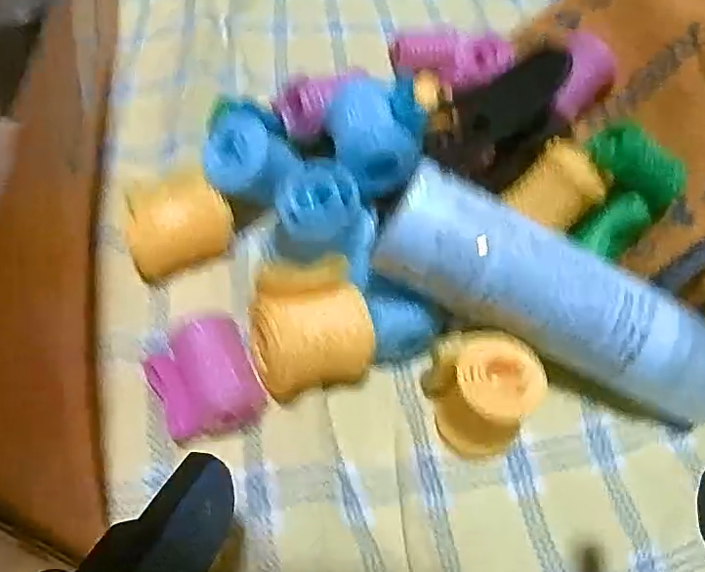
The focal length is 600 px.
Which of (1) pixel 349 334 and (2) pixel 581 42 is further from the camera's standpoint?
(2) pixel 581 42

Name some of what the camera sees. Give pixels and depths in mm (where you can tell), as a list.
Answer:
- pale blue bottle (557, 288): 166 mm
- orange box (11, 250)

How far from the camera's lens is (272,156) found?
0.647 feet

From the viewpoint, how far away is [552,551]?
158 millimetres

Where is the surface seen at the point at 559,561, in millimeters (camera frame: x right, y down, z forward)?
(58, 81, 155)

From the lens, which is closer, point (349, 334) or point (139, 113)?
point (349, 334)

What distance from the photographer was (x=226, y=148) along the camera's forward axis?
199 mm

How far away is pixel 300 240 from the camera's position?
175 millimetres

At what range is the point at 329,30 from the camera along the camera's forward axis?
0.304 m

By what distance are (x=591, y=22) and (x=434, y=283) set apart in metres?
0.140

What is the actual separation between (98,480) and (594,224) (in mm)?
174

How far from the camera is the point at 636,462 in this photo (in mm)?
175

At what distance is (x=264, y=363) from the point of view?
17.3cm

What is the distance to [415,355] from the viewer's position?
0.631 ft

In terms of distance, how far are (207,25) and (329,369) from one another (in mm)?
213

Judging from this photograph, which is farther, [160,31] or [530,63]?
[160,31]

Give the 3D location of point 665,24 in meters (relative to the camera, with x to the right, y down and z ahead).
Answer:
(0.117, -0.103, 0.194)

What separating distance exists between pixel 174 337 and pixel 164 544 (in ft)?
0.317
